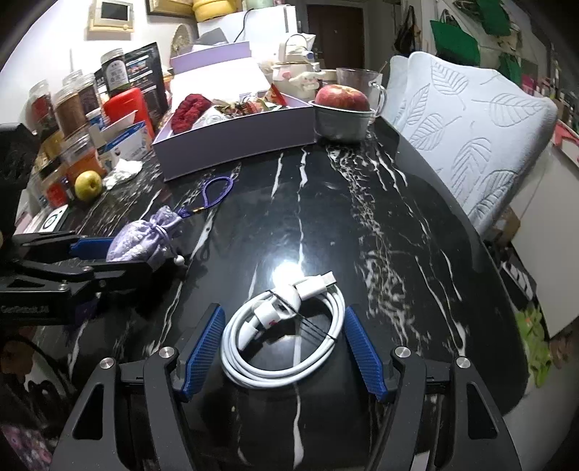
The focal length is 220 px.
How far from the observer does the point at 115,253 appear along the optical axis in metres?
0.126

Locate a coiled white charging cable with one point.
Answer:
(264,315)

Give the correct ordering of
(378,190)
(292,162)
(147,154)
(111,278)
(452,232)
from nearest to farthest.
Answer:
(111,278) < (452,232) < (378,190) < (292,162) < (147,154)

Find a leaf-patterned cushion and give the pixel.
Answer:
(463, 126)

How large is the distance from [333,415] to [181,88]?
2.072 ft

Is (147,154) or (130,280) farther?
(147,154)

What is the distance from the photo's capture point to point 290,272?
155 millimetres

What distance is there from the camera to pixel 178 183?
0.259 meters

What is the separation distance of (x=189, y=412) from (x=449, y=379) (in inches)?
5.14

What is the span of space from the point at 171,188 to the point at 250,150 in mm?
116

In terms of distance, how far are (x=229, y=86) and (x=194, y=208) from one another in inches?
14.76

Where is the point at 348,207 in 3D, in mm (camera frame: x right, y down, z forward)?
(58, -37, 197)

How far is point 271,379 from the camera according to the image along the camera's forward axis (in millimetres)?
95

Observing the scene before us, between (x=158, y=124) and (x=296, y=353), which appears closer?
(x=296, y=353)

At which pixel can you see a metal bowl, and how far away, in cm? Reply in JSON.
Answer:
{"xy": [340, 116], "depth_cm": 25.0}

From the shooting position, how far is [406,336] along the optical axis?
114 millimetres

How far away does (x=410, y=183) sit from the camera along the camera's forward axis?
222 millimetres

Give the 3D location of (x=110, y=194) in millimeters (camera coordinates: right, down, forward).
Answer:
(-287, -86, 276)

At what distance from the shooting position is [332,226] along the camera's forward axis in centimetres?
18.2

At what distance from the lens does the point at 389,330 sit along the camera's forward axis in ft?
0.390
